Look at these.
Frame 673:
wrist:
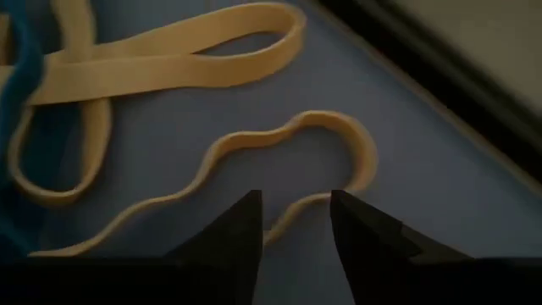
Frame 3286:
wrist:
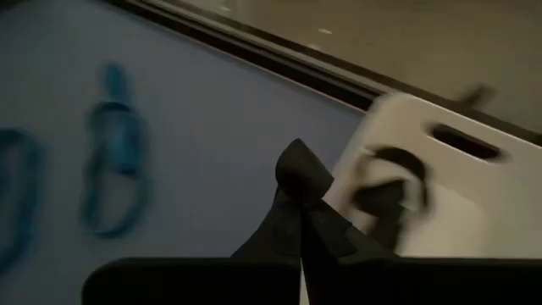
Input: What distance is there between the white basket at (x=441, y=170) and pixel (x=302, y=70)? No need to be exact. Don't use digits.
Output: Eighteen centimetres.
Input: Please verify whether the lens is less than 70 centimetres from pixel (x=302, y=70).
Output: Yep.
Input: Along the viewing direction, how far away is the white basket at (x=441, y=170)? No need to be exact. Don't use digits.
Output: Twenty-four centimetres.
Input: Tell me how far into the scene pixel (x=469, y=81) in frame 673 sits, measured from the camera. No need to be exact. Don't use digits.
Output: Fourteen centimetres.
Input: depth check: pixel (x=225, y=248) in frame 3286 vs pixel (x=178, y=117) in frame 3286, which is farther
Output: Pixel (x=178, y=117) in frame 3286.
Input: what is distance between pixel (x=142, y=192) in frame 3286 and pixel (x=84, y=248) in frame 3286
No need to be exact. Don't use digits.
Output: Six centimetres.
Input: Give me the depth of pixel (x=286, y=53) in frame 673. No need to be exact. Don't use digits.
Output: Fourteen centimetres.
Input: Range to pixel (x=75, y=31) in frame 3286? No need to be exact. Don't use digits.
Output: Forty centimetres.
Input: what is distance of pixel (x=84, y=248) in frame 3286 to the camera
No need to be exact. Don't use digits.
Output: Twenty-four centimetres.
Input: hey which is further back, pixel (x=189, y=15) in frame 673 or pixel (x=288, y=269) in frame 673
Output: Pixel (x=189, y=15) in frame 673.
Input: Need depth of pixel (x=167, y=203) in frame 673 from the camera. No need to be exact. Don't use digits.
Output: Twelve centimetres.
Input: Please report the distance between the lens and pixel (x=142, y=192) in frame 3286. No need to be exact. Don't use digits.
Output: Twenty-six centimetres.
